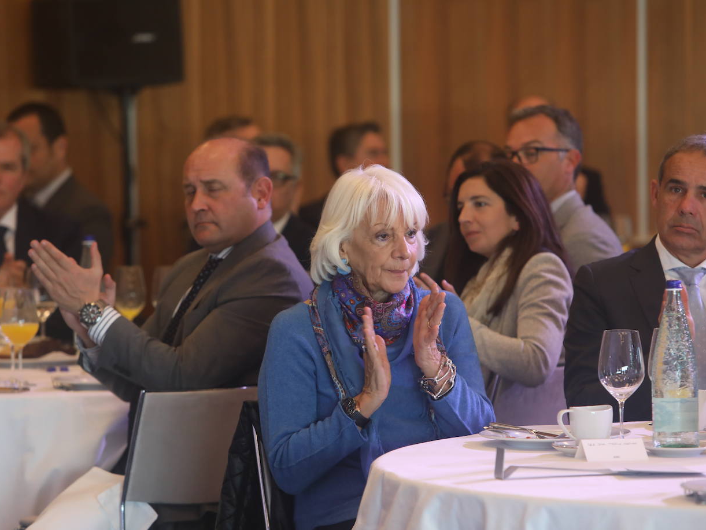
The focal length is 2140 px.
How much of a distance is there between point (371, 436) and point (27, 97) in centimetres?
920

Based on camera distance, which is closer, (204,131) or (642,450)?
(642,450)

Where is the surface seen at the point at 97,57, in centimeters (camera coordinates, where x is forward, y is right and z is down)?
(1339, -160, -129)

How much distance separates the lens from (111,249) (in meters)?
12.0

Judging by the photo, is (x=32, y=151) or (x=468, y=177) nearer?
(x=468, y=177)

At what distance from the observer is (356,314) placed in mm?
5129

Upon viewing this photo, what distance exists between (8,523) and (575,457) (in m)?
2.71

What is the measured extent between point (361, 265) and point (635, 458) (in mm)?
1363

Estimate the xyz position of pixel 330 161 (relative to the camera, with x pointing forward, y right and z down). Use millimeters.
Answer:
(14814, -156, -717)

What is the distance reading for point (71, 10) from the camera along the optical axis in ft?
43.3

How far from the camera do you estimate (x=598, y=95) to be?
15778 millimetres

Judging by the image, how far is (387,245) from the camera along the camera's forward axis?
523 cm

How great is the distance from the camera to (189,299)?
6894 millimetres

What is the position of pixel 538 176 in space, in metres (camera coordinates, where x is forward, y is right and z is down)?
(9.37, 0.81, -0.39)

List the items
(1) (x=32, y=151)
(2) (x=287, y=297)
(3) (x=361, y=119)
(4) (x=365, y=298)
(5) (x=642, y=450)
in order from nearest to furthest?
(5) (x=642, y=450), (4) (x=365, y=298), (2) (x=287, y=297), (1) (x=32, y=151), (3) (x=361, y=119)

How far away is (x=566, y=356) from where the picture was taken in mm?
5985

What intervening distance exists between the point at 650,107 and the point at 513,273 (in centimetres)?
897

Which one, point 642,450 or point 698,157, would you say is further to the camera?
point 698,157

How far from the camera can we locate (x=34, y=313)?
6.85 metres

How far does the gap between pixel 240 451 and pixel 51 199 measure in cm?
777

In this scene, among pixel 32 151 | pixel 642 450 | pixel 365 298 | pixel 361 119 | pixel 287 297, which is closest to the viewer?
pixel 642 450

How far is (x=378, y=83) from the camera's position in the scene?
15.6 metres

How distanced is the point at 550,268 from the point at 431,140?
8.77 m
